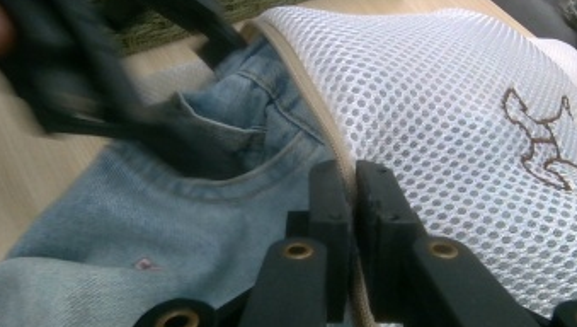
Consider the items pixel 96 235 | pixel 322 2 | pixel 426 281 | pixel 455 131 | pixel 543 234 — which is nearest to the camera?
pixel 426 281

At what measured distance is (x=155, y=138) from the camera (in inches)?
4.98

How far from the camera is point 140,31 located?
0.276 m

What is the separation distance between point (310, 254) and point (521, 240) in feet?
0.302

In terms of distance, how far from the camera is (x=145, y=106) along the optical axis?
5.08 inches

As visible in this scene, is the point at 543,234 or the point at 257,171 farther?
the point at 257,171

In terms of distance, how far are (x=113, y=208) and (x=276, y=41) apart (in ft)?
0.398

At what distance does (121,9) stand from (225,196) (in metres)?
0.103

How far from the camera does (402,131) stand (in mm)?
138

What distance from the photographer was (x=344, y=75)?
0.452 feet

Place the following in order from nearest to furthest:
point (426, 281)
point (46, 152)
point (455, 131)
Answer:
point (426, 281) → point (455, 131) → point (46, 152)

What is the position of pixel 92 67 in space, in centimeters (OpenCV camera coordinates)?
(-6.2, -3.1, 12.2)

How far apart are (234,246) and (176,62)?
0.534ft

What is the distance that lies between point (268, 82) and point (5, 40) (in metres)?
0.111

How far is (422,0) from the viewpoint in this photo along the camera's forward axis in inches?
15.23

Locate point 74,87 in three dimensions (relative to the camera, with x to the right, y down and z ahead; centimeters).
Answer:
(-6.5, -2.3, 11.6)

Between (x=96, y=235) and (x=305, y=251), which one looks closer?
(x=305, y=251)

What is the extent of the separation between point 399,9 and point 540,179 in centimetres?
28.0

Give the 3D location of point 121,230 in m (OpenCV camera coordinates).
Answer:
(-0.086, 0.035, 0.195)

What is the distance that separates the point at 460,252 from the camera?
6.8 centimetres

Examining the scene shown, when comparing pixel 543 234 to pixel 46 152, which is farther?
pixel 46 152

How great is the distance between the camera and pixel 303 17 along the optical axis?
16.7 cm

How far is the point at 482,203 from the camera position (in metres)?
0.130
